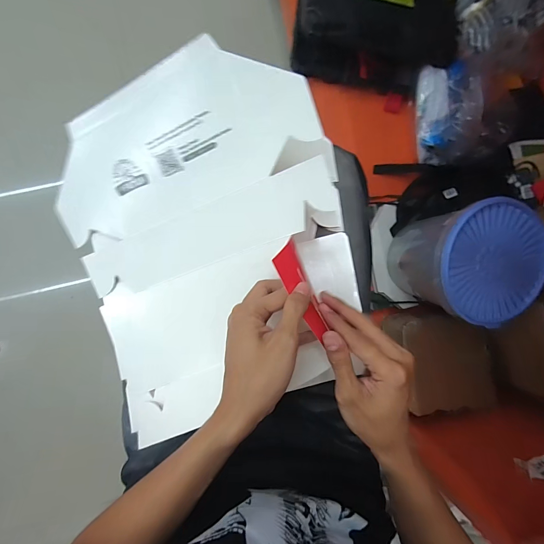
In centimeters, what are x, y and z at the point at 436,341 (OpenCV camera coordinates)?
(42.9, 18.6, 84.8)

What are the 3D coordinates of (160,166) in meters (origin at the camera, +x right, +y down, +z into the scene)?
(-0.113, -0.105, 0.316)

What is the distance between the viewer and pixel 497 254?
2.099 feet

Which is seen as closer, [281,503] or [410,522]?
[281,503]

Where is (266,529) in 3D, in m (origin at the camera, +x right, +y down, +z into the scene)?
(-0.005, 0.213, 0.251)

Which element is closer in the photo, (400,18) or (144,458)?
(144,458)

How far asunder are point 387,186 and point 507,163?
0.966 feet

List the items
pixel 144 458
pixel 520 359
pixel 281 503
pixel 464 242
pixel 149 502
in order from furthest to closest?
1. pixel 520 359
2. pixel 464 242
3. pixel 144 458
4. pixel 281 503
5. pixel 149 502

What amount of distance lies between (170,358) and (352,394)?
19.9 centimetres

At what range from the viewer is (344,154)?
416 millimetres

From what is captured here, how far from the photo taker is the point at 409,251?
0.829m

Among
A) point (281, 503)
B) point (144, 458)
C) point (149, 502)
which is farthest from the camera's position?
point (144, 458)

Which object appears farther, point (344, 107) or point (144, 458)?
point (344, 107)

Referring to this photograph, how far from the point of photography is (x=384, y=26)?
79.7cm

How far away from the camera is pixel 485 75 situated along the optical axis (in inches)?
35.50

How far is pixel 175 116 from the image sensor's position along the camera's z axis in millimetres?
296

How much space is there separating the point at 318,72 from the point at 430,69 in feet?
0.895

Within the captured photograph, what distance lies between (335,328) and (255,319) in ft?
0.264

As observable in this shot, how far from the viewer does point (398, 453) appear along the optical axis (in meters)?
0.287

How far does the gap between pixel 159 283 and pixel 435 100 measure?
800 millimetres

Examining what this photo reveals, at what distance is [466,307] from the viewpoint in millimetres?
640

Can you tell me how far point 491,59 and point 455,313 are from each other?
2.379 ft

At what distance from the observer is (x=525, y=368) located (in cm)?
77.1
